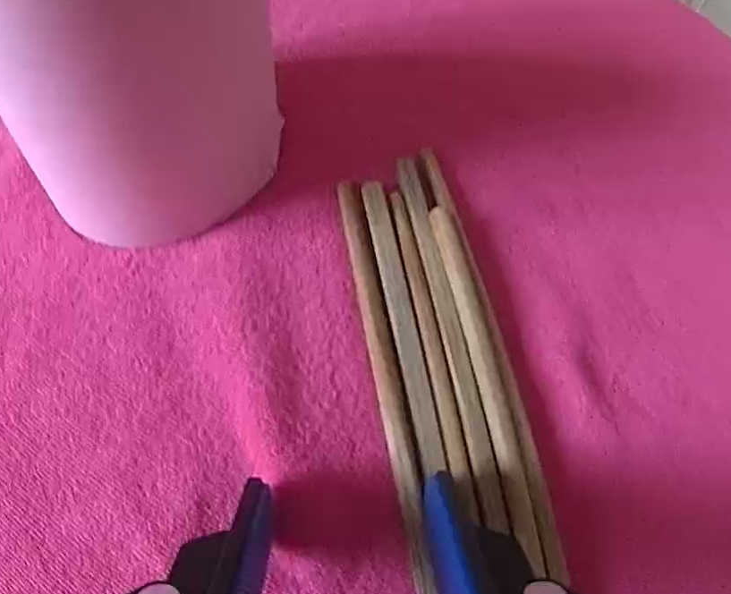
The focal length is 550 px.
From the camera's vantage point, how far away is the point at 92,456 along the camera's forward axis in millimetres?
121

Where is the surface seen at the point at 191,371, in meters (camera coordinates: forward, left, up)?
(0.135, 0.044, -0.019)

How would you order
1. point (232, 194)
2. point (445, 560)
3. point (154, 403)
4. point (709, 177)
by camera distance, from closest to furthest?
point (445, 560)
point (154, 403)
point (232, 194)
point (709, 177)

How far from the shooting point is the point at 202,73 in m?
0.114

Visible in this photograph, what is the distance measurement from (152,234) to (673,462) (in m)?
0.161

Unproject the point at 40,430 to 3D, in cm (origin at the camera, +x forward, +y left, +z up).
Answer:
(12.3, 8.5, -3.3)

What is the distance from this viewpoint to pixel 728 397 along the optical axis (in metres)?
0.143

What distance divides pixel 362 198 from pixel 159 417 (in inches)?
3.35

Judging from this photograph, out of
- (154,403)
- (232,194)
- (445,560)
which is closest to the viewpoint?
(445,560)

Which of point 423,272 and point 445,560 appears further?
point 423,272

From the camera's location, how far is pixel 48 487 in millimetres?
117

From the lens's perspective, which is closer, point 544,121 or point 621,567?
point 621,567

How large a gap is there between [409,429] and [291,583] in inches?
1.83

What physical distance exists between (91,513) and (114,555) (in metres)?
0.012

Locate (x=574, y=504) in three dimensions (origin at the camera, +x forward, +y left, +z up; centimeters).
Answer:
(12.5, -5.4, -5.1)

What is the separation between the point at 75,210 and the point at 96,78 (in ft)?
0.182

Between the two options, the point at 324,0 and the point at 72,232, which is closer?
the point at 72,232

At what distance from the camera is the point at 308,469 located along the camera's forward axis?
0.408 feet

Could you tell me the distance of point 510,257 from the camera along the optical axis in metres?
0.159

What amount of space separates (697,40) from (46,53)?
1.010ft

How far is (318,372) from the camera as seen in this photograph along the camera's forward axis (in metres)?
0.137

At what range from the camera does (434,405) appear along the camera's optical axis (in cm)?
13.3

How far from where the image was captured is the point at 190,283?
0.147 m
